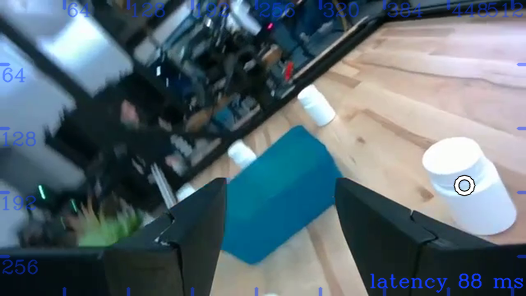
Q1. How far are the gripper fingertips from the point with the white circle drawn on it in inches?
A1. 5.7 inches.

